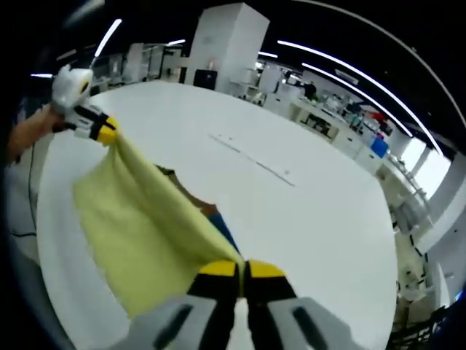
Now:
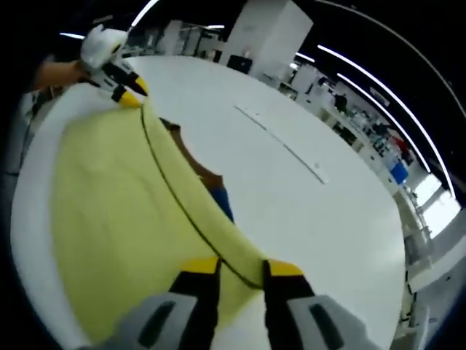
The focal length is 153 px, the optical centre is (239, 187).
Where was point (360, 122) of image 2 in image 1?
[332, 105]
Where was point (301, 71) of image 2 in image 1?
[266, 70]
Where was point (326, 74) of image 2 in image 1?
[291, 66]
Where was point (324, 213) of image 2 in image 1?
[297, 212]
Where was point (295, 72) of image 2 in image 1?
[260, 71]
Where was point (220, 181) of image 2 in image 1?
[215, 208]
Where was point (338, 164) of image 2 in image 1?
[309, 163]
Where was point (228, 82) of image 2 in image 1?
[198, 106]
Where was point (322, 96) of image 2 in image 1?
[291, 91]
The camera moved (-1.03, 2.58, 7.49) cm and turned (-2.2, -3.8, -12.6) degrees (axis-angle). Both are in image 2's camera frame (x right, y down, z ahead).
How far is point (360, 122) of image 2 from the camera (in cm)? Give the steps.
Same point in image 1: (332, 105)
Lens distortion: too large to triangulate
Depth by eye ≈ 364.9 cm
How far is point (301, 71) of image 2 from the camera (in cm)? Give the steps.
Same point in image 1: (266, 70)
Lens distortion: too large to triangulate
Depth by eye ≈ 168.5 cm
